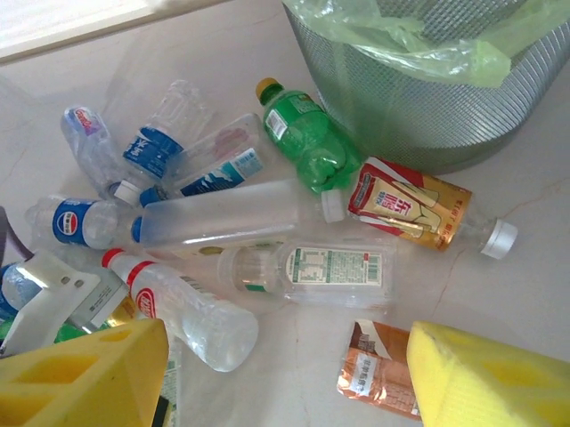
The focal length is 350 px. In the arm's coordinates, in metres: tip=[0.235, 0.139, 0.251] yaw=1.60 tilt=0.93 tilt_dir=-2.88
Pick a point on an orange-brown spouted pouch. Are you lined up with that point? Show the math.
Orange-brown spouted pouch: pixel (381, 374)
Going straight down, the gripper lands at: (356, 359)
Offset right in the image ≈ 0.016 m
Offset up in the image ≈ -0.010 m
Image right, in the arm's axes = (cos(yaw), sin(yaw)) = (cos(1.60), sin(1.60)) = (-0.029, 1.000)
Image up, in the arm's axes = (-sin(yaw), cos(yaw)) = (-1.000, -0.029)
Move = offset right · image right + offset up · image up = 0.016 · (-0.029, 1.000) + (-0.010) · (-1.000, -0.029) = (0.010, 0.016) m
Target = tip + move = (0.235, 0.139) + (0.010, 0.016) = (0.245, 0.155) m
Length of the move = √(0.010² + 0.016²) = 0.019 m
Lined up (within 0.02 m)? 0.019 < 0.02, so yes
